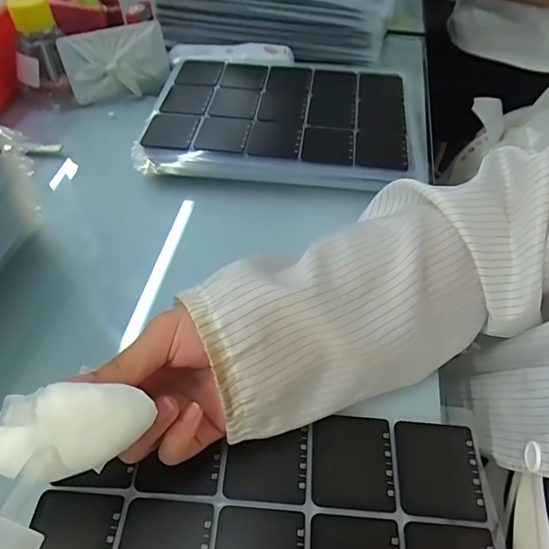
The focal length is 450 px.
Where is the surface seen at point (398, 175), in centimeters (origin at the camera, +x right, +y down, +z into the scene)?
(11.5, -9.2, 41.5)

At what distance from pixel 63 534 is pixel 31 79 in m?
0.468

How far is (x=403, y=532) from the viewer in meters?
0.254

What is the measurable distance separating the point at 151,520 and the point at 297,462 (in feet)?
0.297

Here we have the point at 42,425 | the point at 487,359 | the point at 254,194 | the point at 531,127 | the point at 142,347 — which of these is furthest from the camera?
the point at 531,127

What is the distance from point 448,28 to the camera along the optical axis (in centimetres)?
102.7

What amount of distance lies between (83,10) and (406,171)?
0.420 meters

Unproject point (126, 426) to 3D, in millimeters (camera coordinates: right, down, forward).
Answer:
(-68, 70, 206)

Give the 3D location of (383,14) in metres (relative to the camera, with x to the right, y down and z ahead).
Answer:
(0.132, -0.313, 0.540)

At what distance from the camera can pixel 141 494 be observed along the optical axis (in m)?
0.264

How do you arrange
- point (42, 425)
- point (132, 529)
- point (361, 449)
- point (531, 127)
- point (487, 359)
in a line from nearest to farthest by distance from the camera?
point (42, 425)
point (132, 529)
point (361, 449)
point (487, 359)
point (531, 127)

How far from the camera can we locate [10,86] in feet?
1.679

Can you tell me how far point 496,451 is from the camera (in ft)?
1.011

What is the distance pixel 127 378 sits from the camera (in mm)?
225

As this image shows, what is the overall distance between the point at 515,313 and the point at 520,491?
111 mm

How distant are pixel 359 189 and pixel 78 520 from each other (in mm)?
336

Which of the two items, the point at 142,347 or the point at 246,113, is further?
the point at 246,113

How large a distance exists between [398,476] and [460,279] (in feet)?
0.436

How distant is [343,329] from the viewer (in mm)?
255

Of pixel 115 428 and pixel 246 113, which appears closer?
pixel 115 428

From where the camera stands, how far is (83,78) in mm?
516

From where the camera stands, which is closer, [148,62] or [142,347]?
[142,347]

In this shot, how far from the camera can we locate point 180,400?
0.263m
